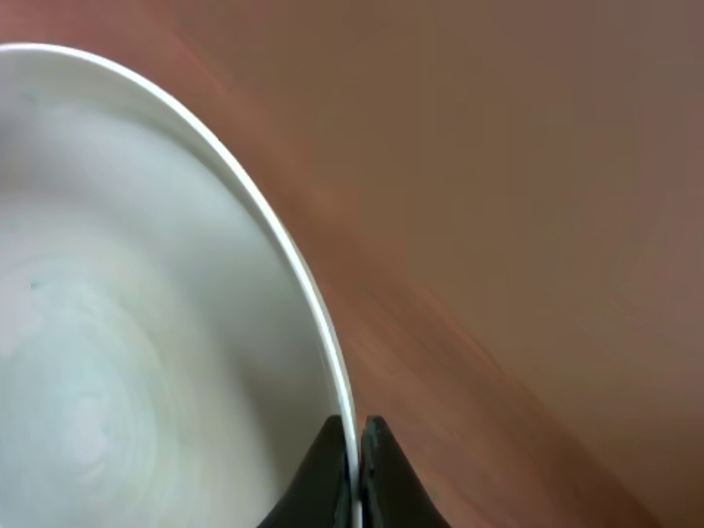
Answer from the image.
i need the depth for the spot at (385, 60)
About 45.9 cm from the camera.
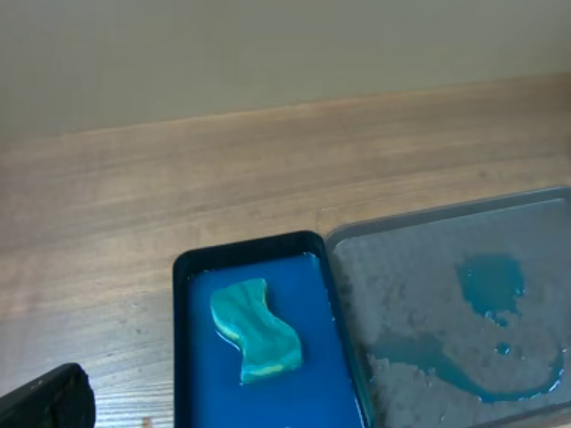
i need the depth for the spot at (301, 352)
About 51.8 cm from the camera.
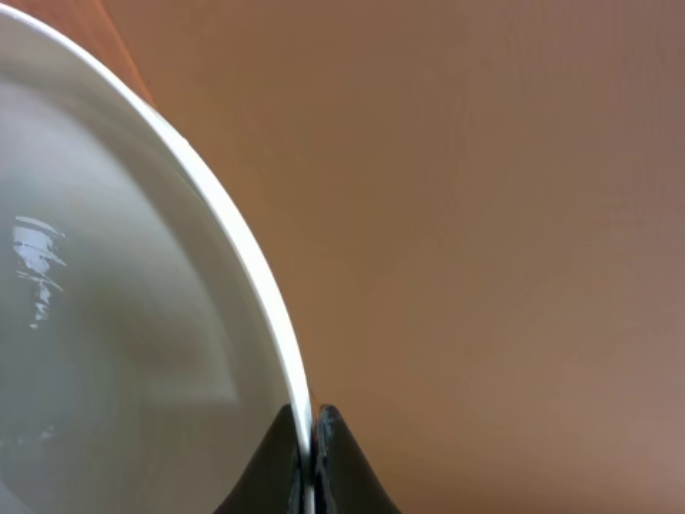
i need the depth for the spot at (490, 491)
About 74.2 cm from the camera.
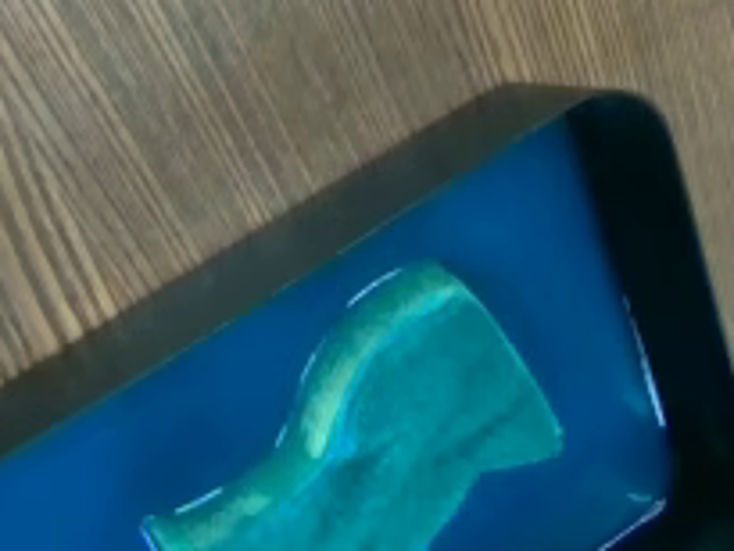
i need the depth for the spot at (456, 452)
About 32.8 cm from the camera.
